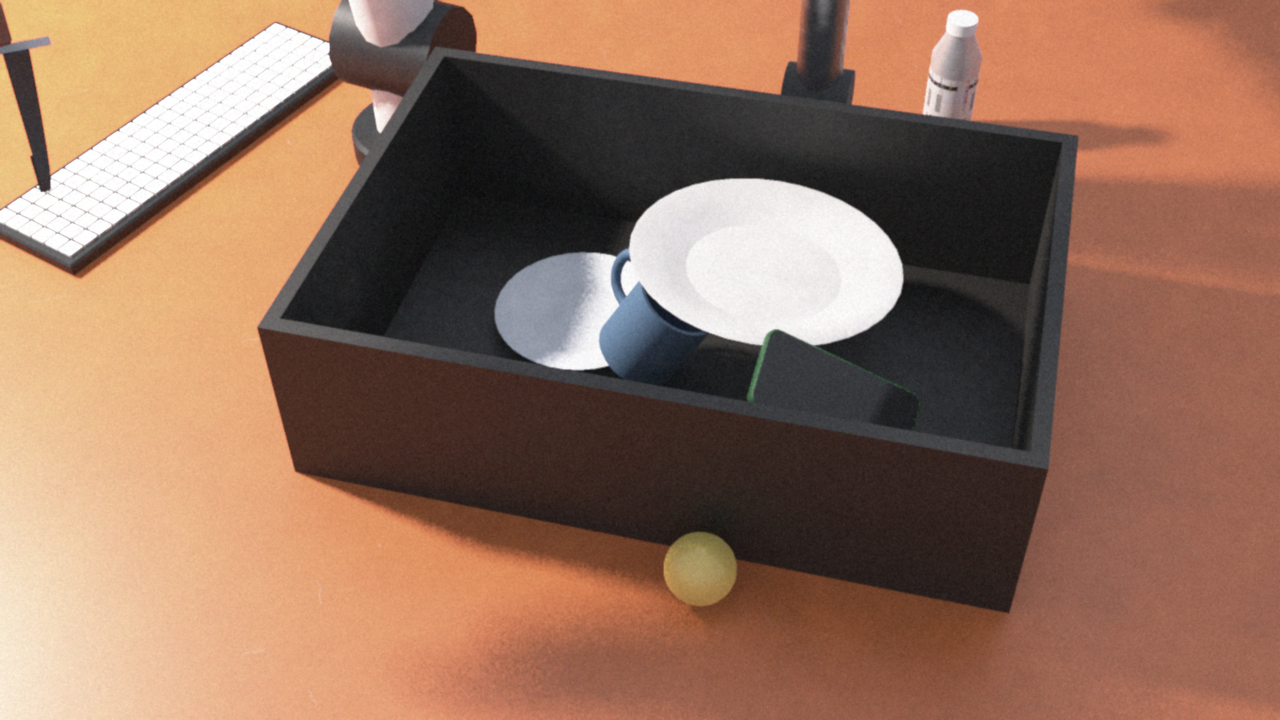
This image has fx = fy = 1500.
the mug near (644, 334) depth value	1.28 m
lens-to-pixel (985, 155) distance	1.35 m
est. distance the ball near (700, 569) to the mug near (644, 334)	0.23 m
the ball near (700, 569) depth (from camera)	1.14 m
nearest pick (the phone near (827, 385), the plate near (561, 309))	the phone
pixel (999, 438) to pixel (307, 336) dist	0.59 m
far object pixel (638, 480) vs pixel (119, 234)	pixel (119, 234)
